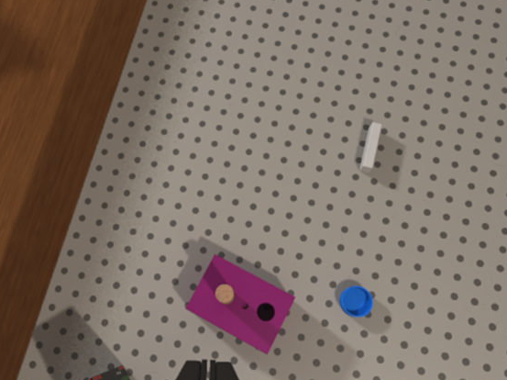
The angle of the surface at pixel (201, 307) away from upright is 90 deg.
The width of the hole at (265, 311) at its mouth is 0.8 inches.
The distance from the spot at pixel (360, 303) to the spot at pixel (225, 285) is 7.1 inches.
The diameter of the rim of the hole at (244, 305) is 0.3 inches.
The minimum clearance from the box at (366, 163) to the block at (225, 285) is 7.0 inches.
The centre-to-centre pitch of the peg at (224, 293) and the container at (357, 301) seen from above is 5.8 inches.
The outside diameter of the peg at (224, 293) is 0.7 inches.
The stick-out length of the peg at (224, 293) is 2.1 inches.
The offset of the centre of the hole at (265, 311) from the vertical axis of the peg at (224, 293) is 1.8 inches.
